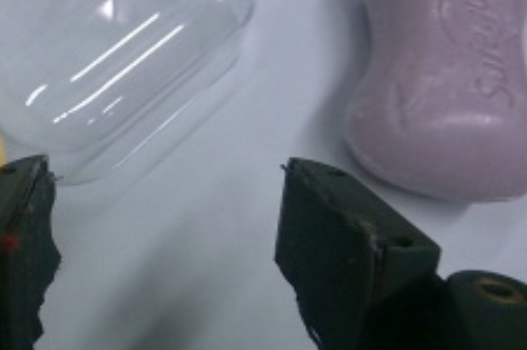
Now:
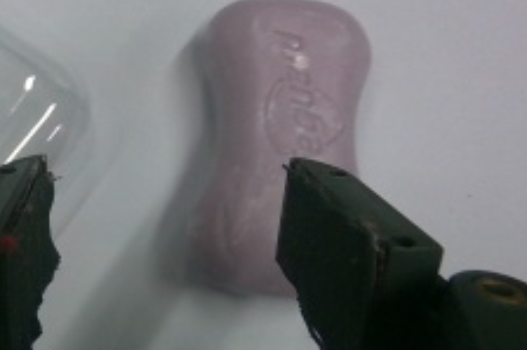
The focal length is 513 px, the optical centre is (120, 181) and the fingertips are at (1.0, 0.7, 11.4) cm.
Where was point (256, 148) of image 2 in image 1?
[430, 37]
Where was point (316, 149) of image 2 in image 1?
[492, 44]
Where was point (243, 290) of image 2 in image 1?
[405, 175]
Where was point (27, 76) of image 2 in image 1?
out of view
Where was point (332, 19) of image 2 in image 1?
out of view
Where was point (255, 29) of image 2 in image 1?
out of view
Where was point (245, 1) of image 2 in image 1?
out of view
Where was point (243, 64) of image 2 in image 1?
out of view
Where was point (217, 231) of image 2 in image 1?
[388, 106]
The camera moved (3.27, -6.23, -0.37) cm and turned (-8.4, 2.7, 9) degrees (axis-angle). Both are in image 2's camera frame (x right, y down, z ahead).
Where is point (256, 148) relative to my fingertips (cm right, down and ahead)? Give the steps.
In image 1: (430, 37)
Lens distortion: small
Without the rotation = (430, 37) rotated by (8.4, -2.7, -9) degrees = (383, -91)
Shift in y = -91 - 148 = -239 px
Pixels from centre = -91 - 181 = -272 px
Depth = (focal length · move down - pixels from centre · move ahead) / shift = (513 · (-6.23) - (-272) · (-0.37)) / (-239) = (-3195.99 - 100.64) / (-239) = -3296.63 / (-239) = 13.8 cm
Right of the camera = (x - centre x) · depth / focal length = (256 - 120) · 13.8 / 513 = 3.7 cm
Down from the camera = (y - centre y) · depth / focal length = (148 - 181) · 13.8 / 513 = -0.9 cm
From the fingertips = (right, down, depth) - fingertips = (3.7, -0.9, 13.8) - (1.0, 0.7, 11.4) = (2.7, -1.6, 2.4) cm
Would closing now pinch that exact spot? no
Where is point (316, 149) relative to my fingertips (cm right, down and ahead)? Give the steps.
In image 1: (492, 44)
Lens distortion: small
Without the rotation = (492, 44) rotated by (8.4, -2.7, -9) degrees = (445, -92)
Shift in y = -92 - 149 = -241 px
Pixels from centre = -92 - 181 = -273 px
Depth = (focal length · move down - pixels from centre · move ahead) / shift = (513 · (-6.23) - (-273) · (-0.37)) / (-241) = (-3195.99 - 101.01) / (-241) = -3297 / (-241) = 13.7 cm
Right of the camera = (x - centre x) · depth / focal length = (316 - 120) · 13.7 / 513 = 5.2 cm
Down from the camera = (y - centre y) · depth / focal length = (149 - 181) · 13.7 / 513 = -0.9 cm
From the fingertips = (right, down, depth) - fingertips = (5.2, -0.9, 13.7) - (1.0, 0.7, 11.4) = (4.2, -1.6, 2.3) cm
Would closing now pinch that exact spot? no
